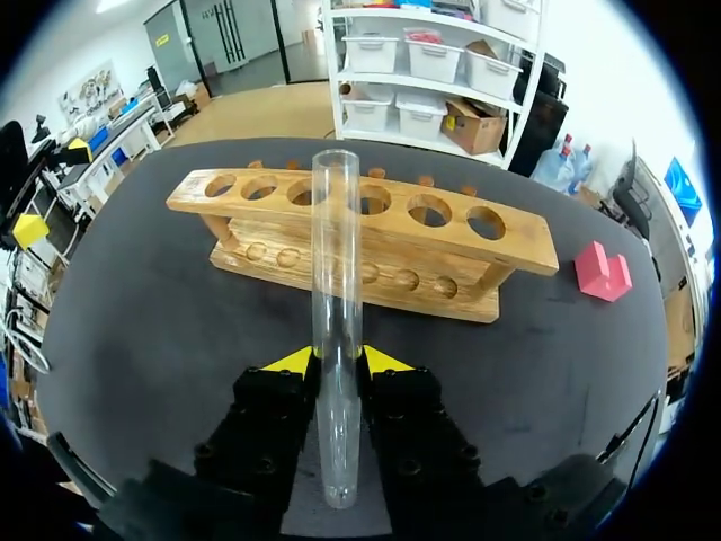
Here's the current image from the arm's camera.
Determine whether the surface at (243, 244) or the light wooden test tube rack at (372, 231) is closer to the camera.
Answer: It looks like the light wooden test tube rack at (372, 231) is nearer.
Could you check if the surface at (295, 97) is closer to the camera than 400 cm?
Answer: yes
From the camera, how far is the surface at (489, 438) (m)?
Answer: Looks like 0.110 m.
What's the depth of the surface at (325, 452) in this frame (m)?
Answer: Looks like 0.082 m.
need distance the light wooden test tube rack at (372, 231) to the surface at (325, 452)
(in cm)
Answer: Close to 10.3 cm.
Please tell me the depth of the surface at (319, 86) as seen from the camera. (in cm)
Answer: 243.6 cm from the camera.
